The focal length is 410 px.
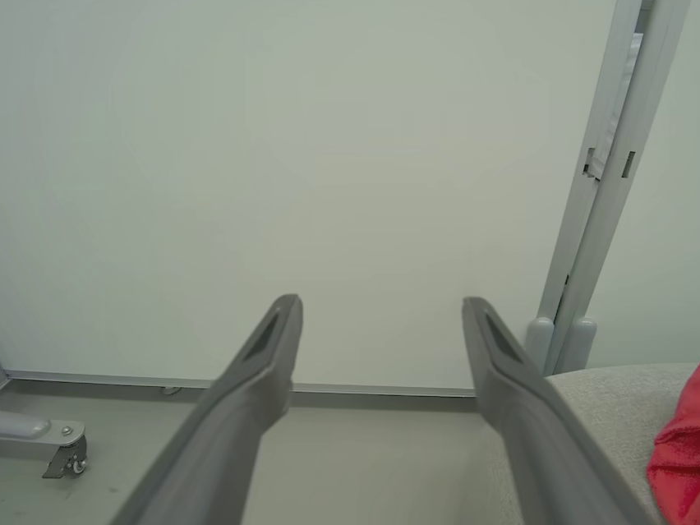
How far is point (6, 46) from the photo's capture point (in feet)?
1.654

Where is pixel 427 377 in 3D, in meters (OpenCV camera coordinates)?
(0.138, 0.204, 0.702)

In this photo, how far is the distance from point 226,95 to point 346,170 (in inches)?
6.97

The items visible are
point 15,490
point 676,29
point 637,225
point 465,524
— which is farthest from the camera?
point 15,490

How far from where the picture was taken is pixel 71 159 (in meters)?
0.567

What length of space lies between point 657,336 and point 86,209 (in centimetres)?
91.6

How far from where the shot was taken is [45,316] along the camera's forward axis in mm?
692

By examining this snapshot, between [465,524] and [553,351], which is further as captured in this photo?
[553,351]

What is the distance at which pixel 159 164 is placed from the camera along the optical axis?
0.564 m

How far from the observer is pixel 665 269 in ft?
1.916

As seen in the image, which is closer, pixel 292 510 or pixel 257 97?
pixel 257 97

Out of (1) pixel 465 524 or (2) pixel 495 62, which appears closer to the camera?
(1) pixel 465 524

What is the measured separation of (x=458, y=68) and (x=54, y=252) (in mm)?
646

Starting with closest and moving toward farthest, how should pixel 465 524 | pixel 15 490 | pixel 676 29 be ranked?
pixel 465 524
pixel 676 29
pixel 15 490

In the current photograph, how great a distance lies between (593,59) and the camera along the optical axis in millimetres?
476

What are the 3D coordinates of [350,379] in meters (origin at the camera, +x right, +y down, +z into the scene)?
(0.002, 0.210, 0.714)

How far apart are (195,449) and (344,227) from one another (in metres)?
0.530

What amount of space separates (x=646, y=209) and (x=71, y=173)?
2.656ft

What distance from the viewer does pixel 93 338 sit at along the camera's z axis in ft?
2.322

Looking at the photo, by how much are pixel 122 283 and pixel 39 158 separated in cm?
20.9

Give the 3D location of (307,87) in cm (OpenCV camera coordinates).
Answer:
(-5.2, -21.8, 51.0)

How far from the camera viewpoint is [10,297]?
678 mm

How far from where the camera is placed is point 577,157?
52.7 cm
